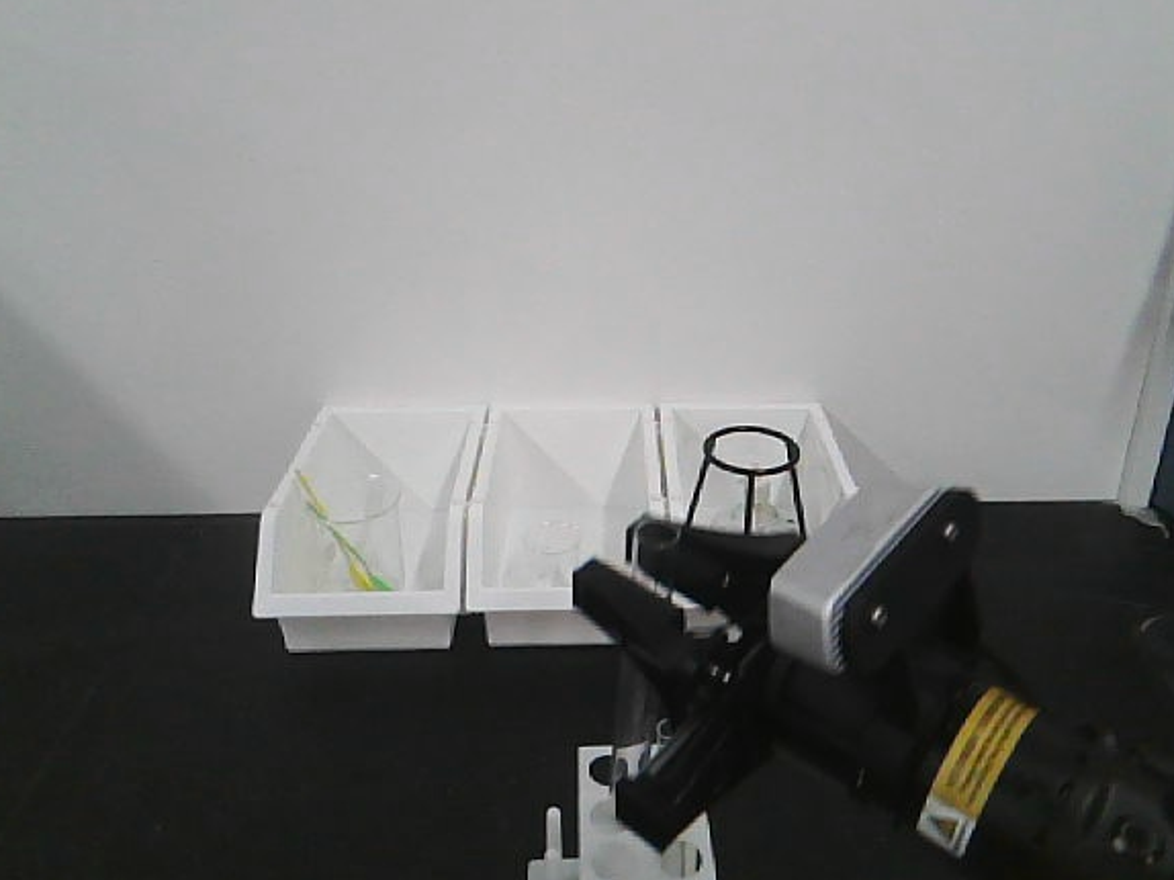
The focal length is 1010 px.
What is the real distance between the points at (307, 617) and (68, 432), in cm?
36.0
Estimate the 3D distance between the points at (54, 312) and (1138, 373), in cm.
99.9
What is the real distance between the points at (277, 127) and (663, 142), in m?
0.326
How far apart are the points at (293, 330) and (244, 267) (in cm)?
6.9
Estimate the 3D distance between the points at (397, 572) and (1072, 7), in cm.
74.2
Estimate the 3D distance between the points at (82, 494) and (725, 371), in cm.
63.4
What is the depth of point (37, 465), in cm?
96.0
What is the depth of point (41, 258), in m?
0.878
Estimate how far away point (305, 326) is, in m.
0.916
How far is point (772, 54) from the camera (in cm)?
83.0
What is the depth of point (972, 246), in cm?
90.5
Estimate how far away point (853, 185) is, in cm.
87.5
